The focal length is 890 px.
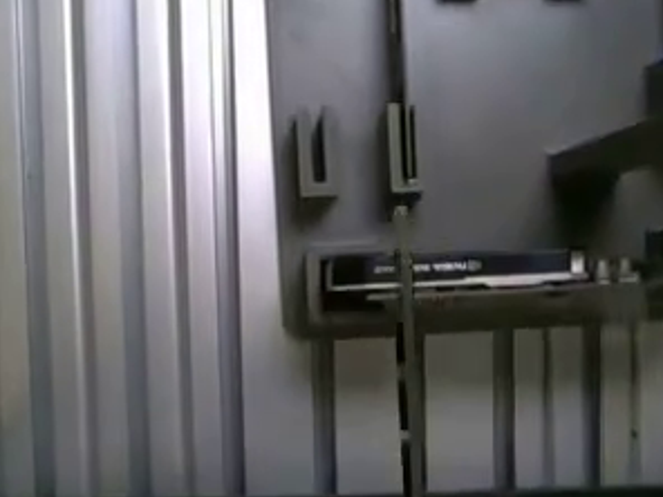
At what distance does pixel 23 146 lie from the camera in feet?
1.212

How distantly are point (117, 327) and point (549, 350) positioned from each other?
18.8 cm

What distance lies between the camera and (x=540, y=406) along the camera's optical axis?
38.6 cm

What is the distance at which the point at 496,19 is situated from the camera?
0.378m

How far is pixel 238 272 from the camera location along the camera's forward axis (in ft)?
1.236

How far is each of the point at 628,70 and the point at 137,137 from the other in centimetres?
21.0

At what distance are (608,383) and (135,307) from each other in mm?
210

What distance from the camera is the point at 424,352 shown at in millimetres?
382

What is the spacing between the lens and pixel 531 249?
14.80 inches

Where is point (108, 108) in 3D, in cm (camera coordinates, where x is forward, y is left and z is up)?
(37.3, 9.2, 5.8)

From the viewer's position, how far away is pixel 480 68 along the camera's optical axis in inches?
14.82

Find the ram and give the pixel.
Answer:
[415,397]

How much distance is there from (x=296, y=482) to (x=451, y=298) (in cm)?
12.4

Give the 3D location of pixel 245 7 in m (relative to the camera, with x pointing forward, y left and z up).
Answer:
(0.377, 0.036, 0.100)

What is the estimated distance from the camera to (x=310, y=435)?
0.377 meters
